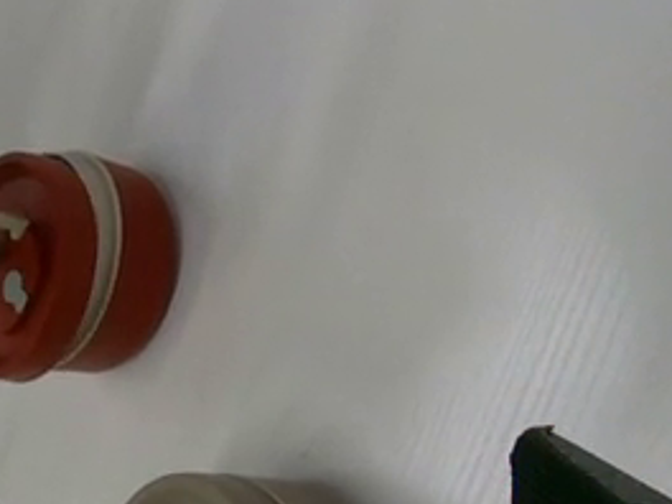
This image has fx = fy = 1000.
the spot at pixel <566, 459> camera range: 13.0 centimetres
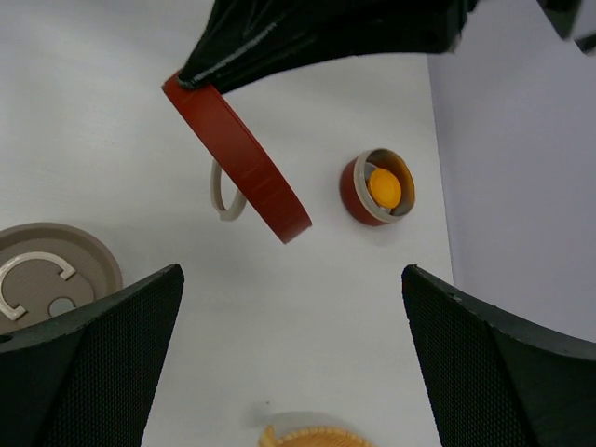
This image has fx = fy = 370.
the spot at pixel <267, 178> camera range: 17.0 centimetres
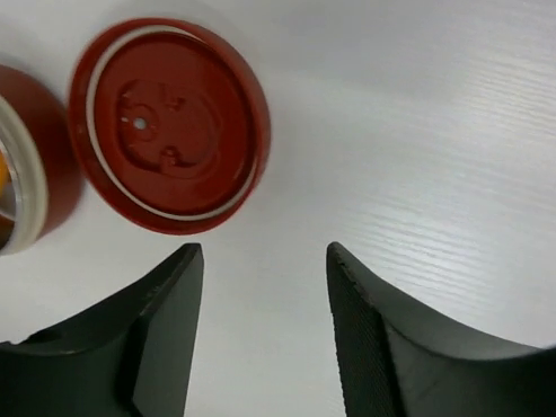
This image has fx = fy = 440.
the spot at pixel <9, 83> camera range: 23.6 centimetres
